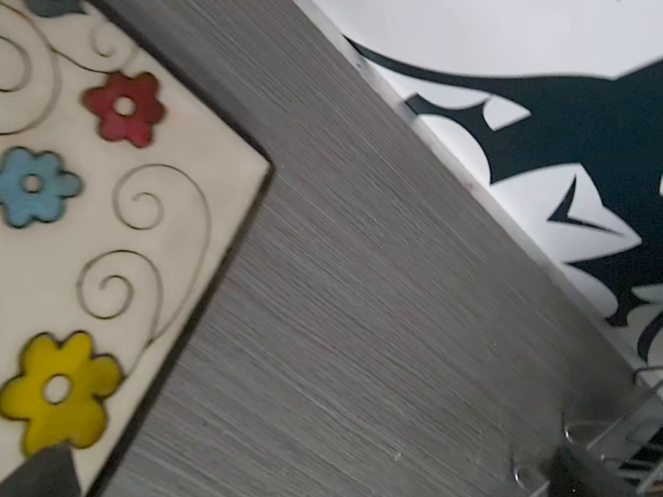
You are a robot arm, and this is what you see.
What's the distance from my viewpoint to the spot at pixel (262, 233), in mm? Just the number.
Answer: 315
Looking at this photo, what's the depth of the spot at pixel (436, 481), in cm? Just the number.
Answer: 37.7
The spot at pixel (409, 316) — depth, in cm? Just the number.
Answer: 38.3
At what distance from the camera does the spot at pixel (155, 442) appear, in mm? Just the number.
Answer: 265
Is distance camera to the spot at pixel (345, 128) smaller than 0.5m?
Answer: Yes
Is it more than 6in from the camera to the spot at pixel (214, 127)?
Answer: Yes
